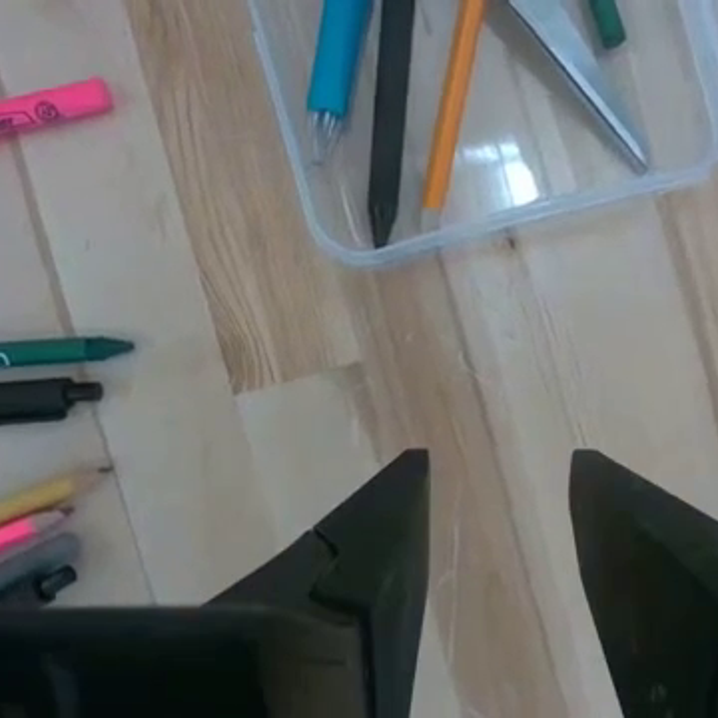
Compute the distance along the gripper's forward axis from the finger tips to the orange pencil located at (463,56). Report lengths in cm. 13.8cm
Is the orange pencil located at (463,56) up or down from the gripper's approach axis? up
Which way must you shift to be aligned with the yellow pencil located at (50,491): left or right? left
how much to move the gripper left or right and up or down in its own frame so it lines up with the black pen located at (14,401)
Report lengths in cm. 14.6cm left, 2.6cm down
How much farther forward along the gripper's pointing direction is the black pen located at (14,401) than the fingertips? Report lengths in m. 0.090m
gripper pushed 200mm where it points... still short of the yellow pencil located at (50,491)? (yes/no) no
